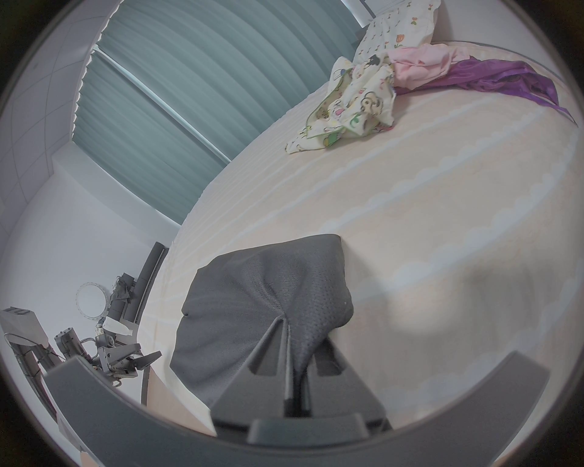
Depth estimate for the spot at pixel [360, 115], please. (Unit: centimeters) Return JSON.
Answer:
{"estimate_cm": 17.0}
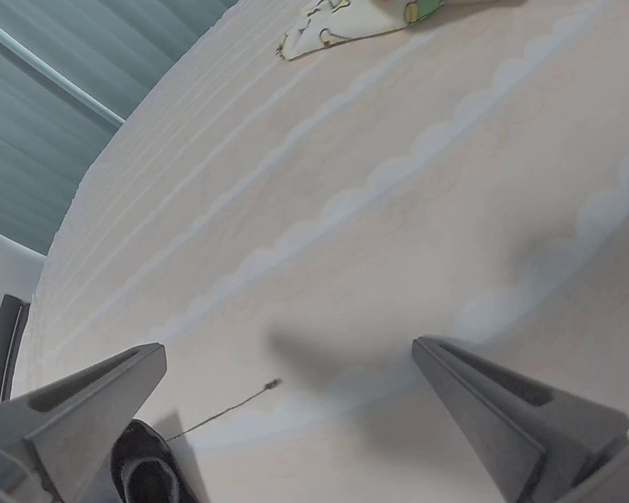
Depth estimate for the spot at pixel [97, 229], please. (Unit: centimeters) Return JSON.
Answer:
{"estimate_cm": 41.4}
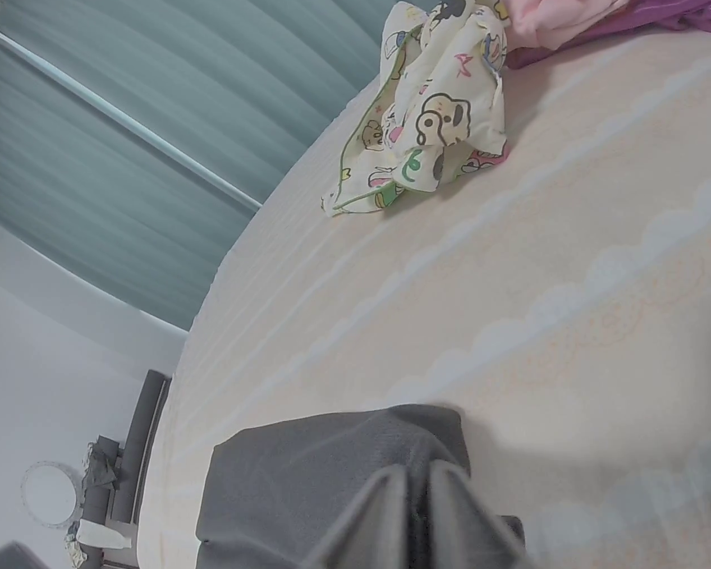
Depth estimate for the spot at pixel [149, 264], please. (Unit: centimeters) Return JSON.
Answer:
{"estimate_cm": 199.8}
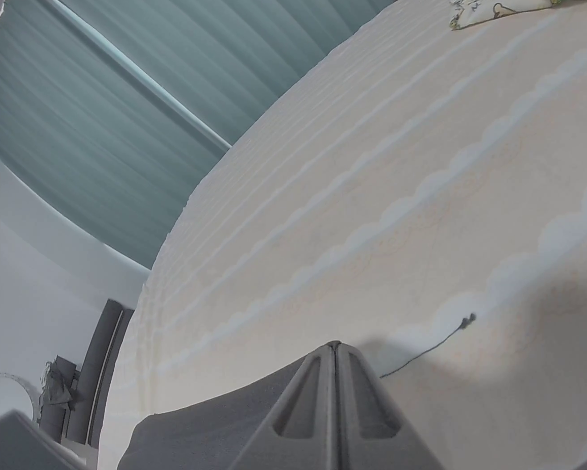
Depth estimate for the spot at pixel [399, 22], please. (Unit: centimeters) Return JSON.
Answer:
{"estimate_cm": 42.8}
